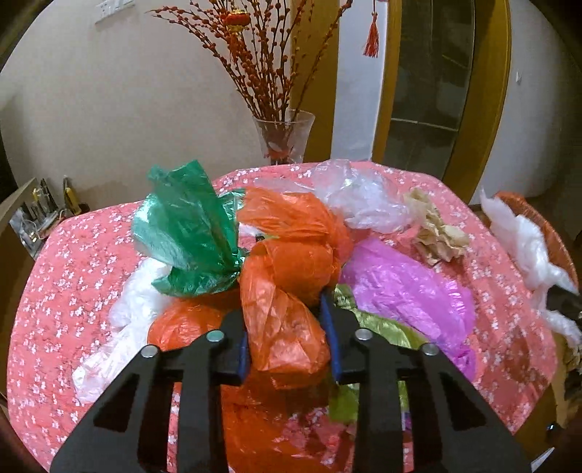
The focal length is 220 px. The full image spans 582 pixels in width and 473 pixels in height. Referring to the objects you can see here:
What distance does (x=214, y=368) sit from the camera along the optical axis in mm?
63

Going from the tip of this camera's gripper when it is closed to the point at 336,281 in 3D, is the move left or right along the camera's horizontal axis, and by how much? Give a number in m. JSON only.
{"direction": "right", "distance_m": 0.026}

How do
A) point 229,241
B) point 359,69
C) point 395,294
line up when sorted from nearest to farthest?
point 229,241, point 395,294, point 359,69

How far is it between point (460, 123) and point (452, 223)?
5.176ft

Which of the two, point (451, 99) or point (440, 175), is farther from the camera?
point (440, 175)

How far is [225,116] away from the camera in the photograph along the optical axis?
0.675 m

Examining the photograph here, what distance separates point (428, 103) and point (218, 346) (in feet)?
5.079

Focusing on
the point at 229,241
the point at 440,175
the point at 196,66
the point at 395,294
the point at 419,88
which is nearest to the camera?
the point at 229,241

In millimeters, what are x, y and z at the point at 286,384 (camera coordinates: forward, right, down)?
(76, -2, 59)

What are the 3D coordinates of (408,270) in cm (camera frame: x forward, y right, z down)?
(14.8, 8.7, 2.5)

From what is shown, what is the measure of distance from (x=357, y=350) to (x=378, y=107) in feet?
2.999

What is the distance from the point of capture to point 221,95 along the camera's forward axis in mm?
617

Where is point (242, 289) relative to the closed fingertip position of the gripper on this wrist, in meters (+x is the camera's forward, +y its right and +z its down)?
(-0.039, -0.020, -0.013)

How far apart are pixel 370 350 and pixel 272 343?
0.036 metres

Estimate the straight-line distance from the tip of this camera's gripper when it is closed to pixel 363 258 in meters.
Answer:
0.072

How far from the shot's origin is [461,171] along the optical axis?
4.077 feet

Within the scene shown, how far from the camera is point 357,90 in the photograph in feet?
2.190

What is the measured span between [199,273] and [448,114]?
170.5 cm

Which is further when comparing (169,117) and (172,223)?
(169,117)

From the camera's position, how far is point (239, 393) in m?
0.088

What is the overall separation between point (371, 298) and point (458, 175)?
1.726m

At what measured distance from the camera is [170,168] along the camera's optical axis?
2.441 feet

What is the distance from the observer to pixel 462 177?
4.097 ft

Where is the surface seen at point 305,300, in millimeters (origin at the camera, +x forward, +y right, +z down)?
(104, 7, 30)

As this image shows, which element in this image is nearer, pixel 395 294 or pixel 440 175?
pixel 395 294

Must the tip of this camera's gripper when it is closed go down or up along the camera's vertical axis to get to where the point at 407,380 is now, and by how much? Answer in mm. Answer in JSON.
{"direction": "down", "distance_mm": 18}

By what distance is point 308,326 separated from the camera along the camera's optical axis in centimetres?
8.3
